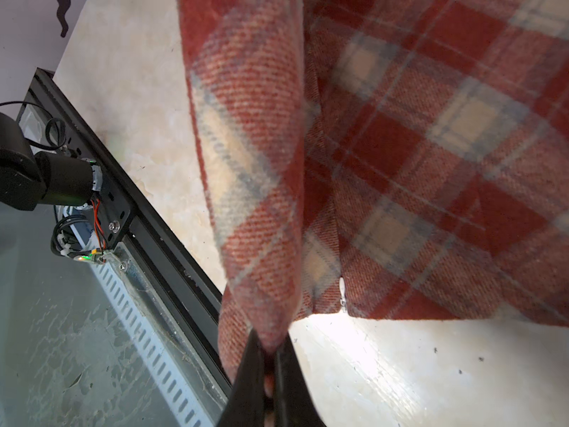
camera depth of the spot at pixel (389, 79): 19 cm
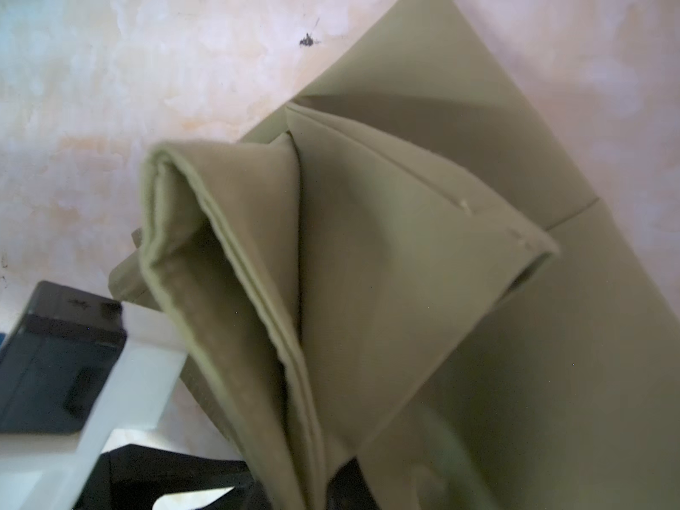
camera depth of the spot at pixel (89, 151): 19 cm
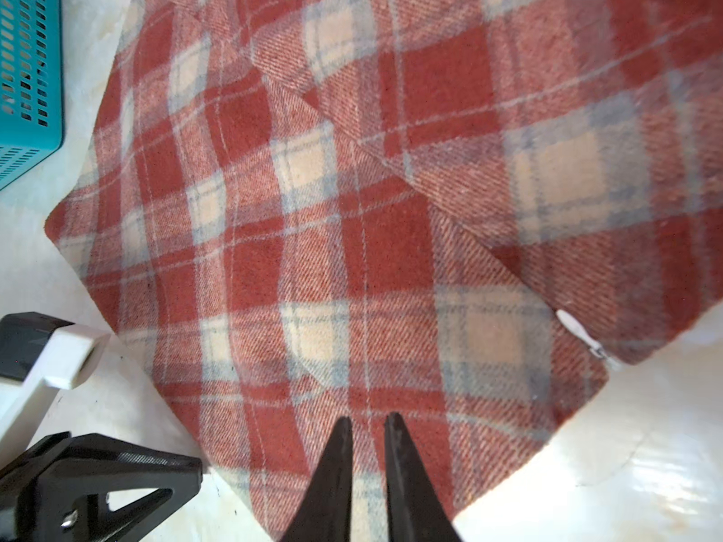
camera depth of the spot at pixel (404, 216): 15 cm
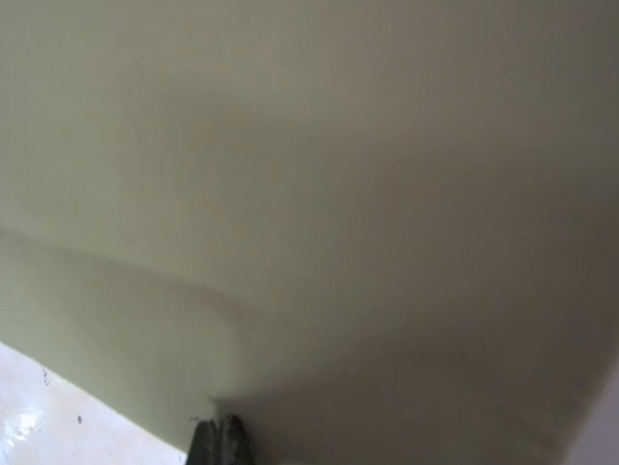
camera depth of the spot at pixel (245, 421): 11 cm
